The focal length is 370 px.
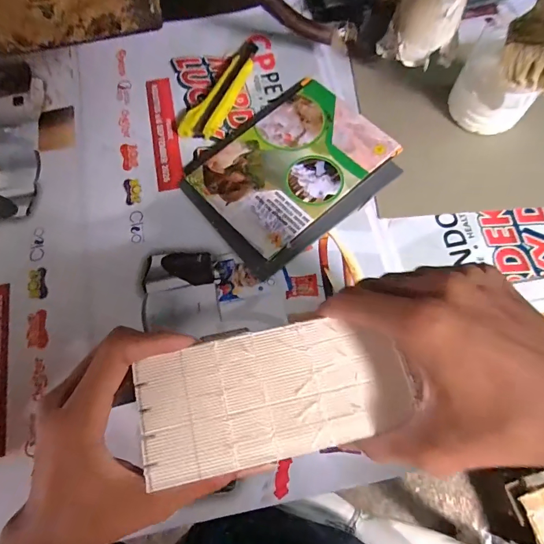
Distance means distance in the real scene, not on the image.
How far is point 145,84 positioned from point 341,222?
1.048ft

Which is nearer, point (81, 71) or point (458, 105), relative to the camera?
point (458, 105)

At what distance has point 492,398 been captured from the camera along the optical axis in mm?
161

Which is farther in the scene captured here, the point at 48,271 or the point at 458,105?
the point at 458,105

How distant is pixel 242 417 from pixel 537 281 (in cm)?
35.7

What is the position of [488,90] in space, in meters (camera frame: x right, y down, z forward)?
(0.237, -0.198, 0.415)

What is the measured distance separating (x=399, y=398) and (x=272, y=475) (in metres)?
0.186

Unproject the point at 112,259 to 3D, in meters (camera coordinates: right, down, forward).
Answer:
(-0.177, -0.013, 0.415)

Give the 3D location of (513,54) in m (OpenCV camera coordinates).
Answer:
(0.235, -0.212, 0.371)

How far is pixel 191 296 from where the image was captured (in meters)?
0.395

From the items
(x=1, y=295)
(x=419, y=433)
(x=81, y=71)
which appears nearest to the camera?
(x=419, y=433)

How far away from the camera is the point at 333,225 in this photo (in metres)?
0.417

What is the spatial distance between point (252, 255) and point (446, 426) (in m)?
0.269

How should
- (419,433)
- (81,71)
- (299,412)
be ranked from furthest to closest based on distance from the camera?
(81,71), (299,412), (419,433)

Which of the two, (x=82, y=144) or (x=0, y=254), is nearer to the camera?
(x=0, y=254)

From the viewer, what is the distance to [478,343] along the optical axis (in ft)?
0.529

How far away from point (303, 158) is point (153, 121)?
19.8 centimetres

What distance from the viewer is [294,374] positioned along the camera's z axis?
0.211 metres

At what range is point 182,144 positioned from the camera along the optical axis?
0.463 m

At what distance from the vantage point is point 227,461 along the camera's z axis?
0.643 ft

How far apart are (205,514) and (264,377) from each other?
0.197 meters

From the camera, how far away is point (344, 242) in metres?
0.413

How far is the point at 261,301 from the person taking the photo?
389 mm
